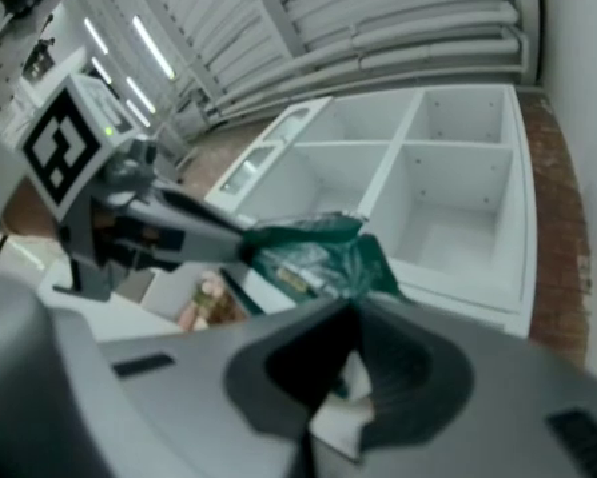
### Calculate the distance from the spot at (418,223) to the spot at (418,130). (Unit: cm)
28.9

### Calculate the distance from the spot at (522,90) to the spot at (302,219). (Unit: cm)
148.4

### Calculate the distance from the spot at (341,28) to the spot at (206,239). (Unit: cm)
194.0

### How big is the depth gap between the spot at (418,223) and the spot at (206,239)? (Unit: cm)
36.6

### Depth to the spot at (302,219), please. (Unit: cm)
16.5

### Guess how far the spot at (522,90) is from the lens. (Unit: cm)
47.2

### Estimate the distance between the camera and the spot at (418,130). (Unit: cm)
46.2

### Checking: how far is the spot at (341,28) from my camera right now? (Unit: cm)
107.6

